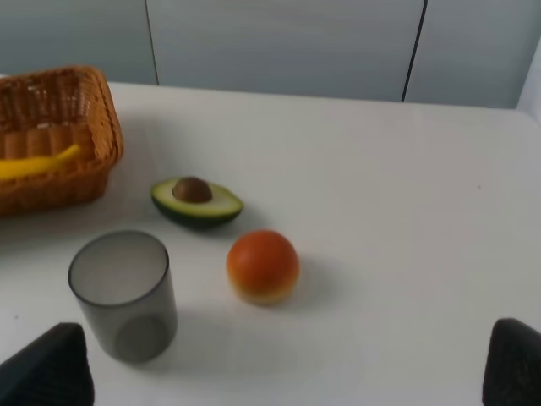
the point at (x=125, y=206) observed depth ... 55 centimeters
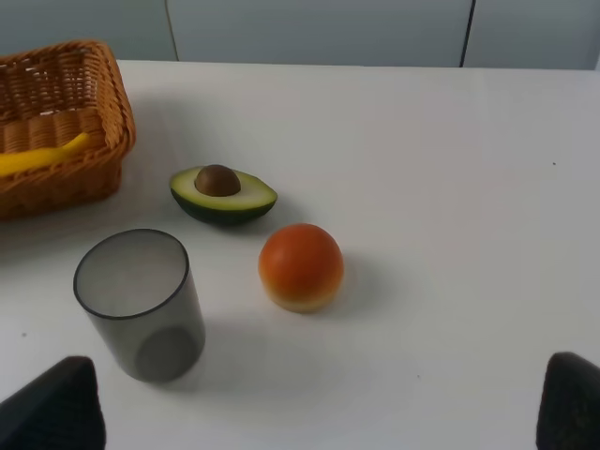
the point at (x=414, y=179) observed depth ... 54 centimeters
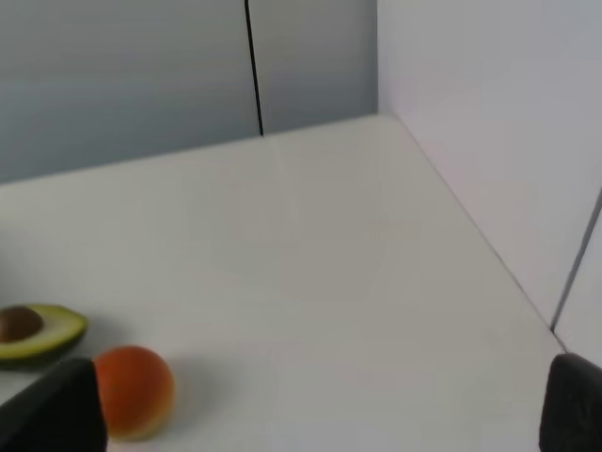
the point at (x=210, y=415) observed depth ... 43 centimeters
